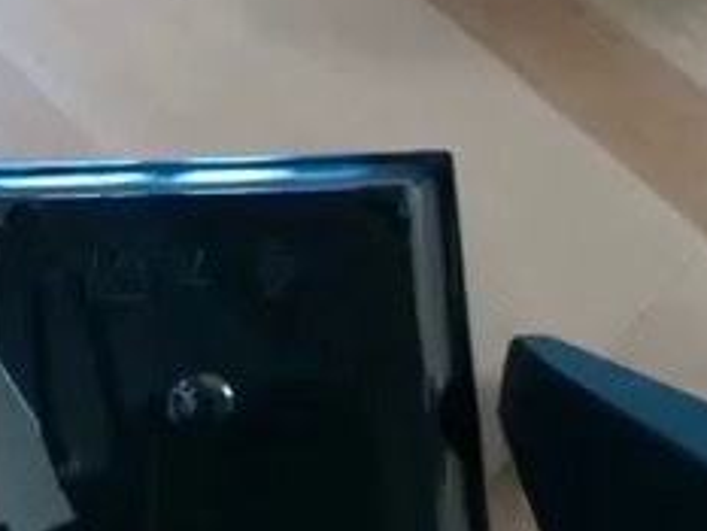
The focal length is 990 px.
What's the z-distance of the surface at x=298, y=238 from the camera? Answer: 10.6 centimeters
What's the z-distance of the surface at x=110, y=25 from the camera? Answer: 12.0 centimeters
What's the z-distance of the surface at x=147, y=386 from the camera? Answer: 10.2 centimeters
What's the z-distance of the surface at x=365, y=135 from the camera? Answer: 12.1 centimeters
